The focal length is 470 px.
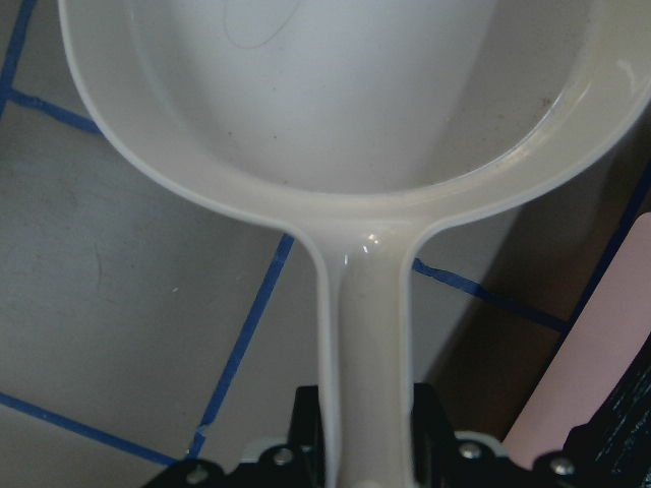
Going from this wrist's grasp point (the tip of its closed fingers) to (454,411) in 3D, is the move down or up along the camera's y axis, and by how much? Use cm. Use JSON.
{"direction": "down", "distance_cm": 8.1}

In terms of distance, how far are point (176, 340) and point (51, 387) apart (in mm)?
117

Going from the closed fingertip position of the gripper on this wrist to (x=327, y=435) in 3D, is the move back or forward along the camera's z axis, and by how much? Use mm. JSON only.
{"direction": "back", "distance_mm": 32}

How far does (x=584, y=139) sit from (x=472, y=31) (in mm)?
72

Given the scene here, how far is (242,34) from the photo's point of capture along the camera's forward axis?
0.20 meters

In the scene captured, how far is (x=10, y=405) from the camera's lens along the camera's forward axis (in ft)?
1.29

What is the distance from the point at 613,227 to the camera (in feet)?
1.19

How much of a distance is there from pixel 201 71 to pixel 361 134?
0.230ft

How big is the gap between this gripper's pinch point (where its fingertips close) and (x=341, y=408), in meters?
0.03

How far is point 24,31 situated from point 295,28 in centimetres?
24.8

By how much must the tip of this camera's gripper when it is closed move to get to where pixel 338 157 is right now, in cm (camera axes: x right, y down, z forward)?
(-0.7, -9.3, 3.4)

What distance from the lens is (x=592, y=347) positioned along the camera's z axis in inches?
14.45

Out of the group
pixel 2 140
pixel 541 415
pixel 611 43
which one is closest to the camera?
pixel 611 43

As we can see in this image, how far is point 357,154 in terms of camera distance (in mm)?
195

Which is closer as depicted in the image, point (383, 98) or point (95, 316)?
point (383, 98)

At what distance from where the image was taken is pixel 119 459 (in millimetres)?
403

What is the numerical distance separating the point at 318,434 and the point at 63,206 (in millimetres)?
315

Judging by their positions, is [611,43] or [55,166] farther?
[55,166]

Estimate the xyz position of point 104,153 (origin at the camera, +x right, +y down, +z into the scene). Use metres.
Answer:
(-0.167, -0.068, 0.353)

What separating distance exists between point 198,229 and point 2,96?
0.556ft

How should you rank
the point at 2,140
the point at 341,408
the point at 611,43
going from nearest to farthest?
1. the point at 341,408
2. the point at 611,43
3. the point at 2,140

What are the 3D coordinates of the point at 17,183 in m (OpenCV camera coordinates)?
(-0.235, -0.046, 0.357)

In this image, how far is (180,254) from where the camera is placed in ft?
1.20

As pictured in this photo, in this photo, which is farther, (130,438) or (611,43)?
(130,438)

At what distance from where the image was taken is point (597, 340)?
1.199ft

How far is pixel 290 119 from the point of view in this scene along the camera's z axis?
197 millimetres

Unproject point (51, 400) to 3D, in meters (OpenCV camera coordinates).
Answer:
(-0.231, 0.131, 0.394)
